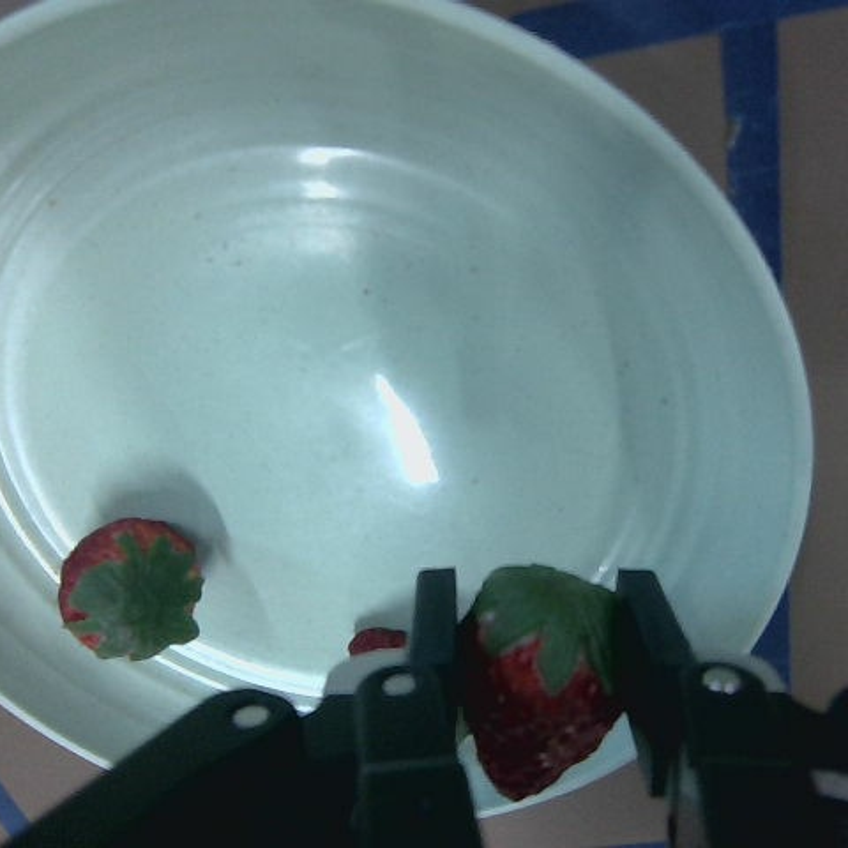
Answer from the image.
Q: fingers -> the plate @ (347, 290): lateral, vertical, depth?
1: 3.9cm right, then 6.2cm up, then 2.0cm forward 2: 3.9cm left, then 6.2cm up, then 2.0cm forward 3: 3.9cm right, then 6.2cm down, then 2.0cm forward 4: 3.9cm left, then 6.2cm down, then 2.0cm forward
A: 2
